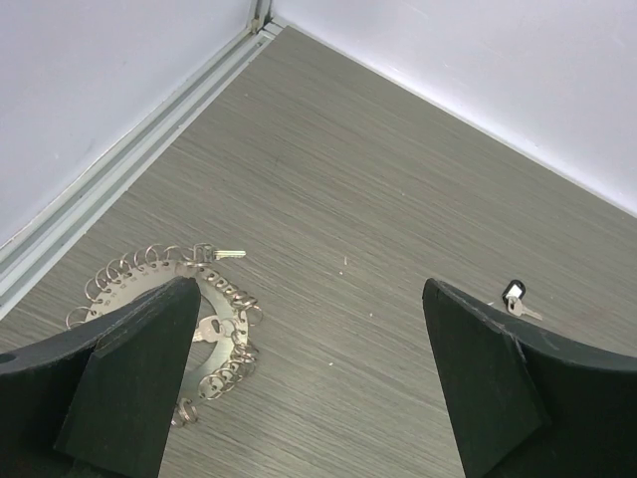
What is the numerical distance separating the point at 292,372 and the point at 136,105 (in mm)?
357

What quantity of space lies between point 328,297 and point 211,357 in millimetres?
133

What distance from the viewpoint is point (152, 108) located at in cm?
48.7

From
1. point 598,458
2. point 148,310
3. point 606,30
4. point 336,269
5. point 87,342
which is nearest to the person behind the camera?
point 598,458

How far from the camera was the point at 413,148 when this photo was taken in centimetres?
58.1

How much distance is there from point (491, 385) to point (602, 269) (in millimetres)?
615

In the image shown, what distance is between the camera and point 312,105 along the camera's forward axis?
0.561 m

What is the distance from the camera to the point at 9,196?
34.6 cm

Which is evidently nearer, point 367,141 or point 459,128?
point 367,141

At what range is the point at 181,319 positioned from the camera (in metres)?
0.132

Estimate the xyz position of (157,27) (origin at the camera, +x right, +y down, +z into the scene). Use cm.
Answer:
(-17.8, -23.6, 42.6)

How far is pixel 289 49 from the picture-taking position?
24.09 inches

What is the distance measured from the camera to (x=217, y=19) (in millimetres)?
542

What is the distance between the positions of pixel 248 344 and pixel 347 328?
0.339 feet

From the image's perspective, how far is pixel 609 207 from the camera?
26.17 inches

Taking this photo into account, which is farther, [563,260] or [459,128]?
[459,128]

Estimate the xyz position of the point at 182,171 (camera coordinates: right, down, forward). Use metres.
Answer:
(-0.153, -0.078, 0.437)
